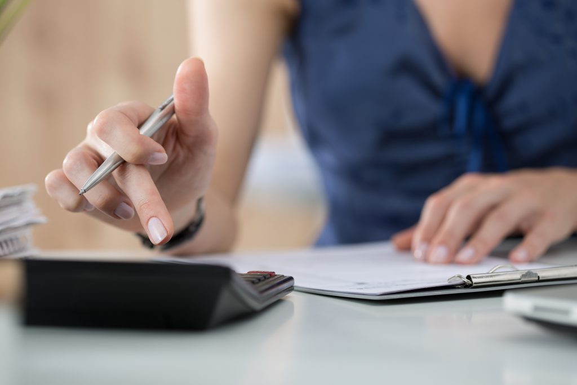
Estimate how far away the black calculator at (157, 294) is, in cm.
65.5
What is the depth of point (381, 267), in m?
0.855
